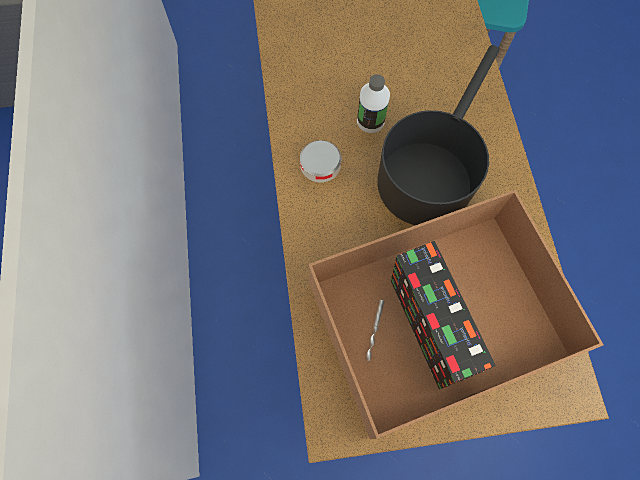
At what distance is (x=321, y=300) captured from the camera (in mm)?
908

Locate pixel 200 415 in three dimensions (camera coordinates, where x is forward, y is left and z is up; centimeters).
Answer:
(153.9, 34.5, -50.7)

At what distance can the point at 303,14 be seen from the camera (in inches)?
49.67

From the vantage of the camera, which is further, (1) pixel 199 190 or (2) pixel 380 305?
(1) pixel 199 190

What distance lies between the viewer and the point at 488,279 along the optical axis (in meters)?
1.025

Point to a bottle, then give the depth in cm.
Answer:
[373, 105], 105.5 cm

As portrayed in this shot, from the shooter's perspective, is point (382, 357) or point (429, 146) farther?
point (429, 146)

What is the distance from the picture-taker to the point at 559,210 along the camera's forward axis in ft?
5.814

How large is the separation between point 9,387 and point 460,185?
855mm

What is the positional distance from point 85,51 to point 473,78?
29.24 inches

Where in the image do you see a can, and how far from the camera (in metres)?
(320, 161), 1.080 metres

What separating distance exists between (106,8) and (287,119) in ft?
1.534

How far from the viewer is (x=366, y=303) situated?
1008mm

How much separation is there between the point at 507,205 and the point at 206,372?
3.319ft

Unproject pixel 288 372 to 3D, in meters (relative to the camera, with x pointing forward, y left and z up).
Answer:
(1.582, 0.094, -0.394)

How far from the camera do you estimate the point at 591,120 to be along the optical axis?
1898 millimetres

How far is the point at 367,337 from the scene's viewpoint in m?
0.985

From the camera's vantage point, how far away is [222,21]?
205.6 centimetres

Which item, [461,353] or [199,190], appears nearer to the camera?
[461,353]
